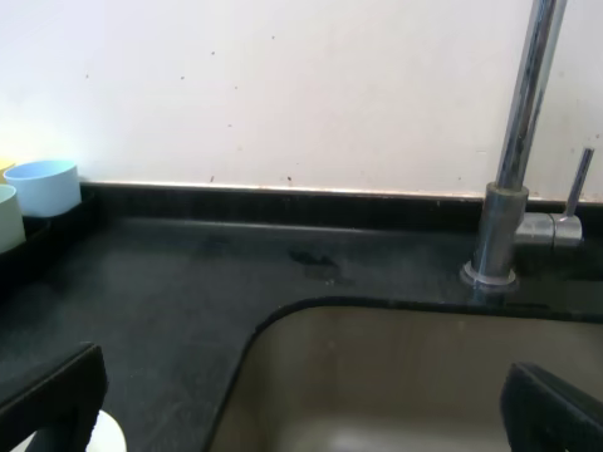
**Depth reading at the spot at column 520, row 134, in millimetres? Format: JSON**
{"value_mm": 352}

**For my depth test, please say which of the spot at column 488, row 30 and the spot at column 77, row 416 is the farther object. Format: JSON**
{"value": "spot at column 488, row 30"}

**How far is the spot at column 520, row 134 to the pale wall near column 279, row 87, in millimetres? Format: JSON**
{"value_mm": 253}

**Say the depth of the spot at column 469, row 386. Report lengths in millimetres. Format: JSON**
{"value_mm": 407}

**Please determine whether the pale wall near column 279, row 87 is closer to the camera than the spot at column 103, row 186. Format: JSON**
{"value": true}

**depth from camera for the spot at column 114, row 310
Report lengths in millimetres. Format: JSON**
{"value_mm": 384}

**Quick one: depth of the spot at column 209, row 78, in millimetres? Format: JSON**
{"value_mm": 470}

